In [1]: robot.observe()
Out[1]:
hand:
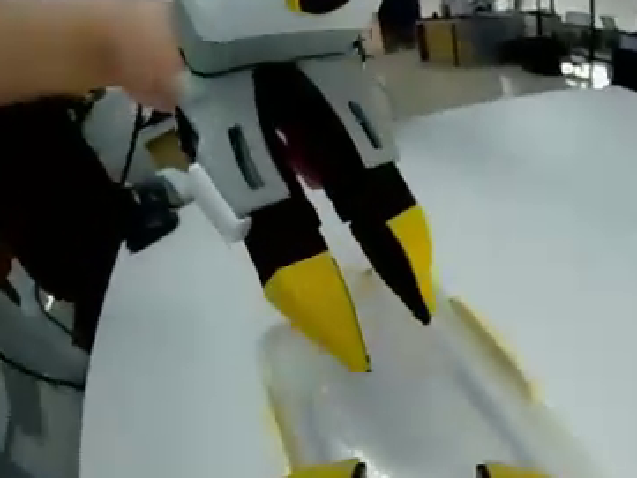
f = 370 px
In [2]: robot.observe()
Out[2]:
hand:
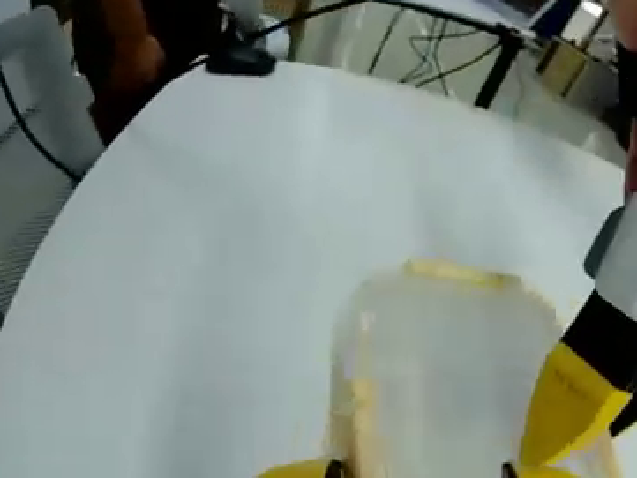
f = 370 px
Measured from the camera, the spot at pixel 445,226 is 12 inches away.
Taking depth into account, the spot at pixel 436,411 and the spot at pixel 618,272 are 6 inches apart.
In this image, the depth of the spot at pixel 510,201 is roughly 14 inches.
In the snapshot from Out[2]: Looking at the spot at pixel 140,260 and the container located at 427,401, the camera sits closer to the container located at 427,401.
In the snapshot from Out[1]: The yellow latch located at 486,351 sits 9 inches from the camera.
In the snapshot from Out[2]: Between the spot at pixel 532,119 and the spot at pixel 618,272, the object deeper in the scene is the spot at pixel 532,119.
